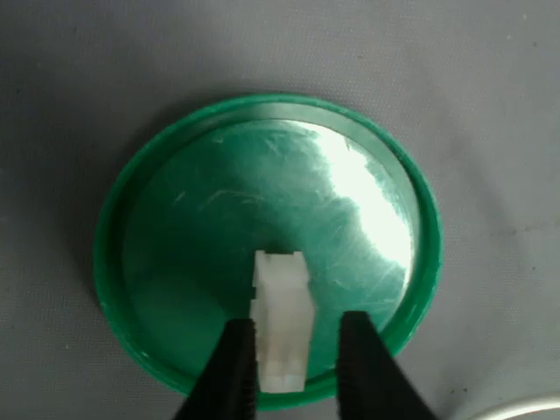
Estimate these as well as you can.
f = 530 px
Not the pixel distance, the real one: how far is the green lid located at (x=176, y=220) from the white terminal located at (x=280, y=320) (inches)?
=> Best guess: 1.5 inches.
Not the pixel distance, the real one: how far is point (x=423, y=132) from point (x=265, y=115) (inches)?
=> Best guess: 1.5 inches.
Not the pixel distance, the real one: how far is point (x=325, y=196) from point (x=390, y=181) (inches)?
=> Best guess: 0.7 inches.
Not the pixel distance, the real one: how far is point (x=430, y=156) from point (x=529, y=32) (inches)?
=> Best guess: 1.4 inches.
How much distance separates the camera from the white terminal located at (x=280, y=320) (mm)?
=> Its depth is about 112 millimetres.
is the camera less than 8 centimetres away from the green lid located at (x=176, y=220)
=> no
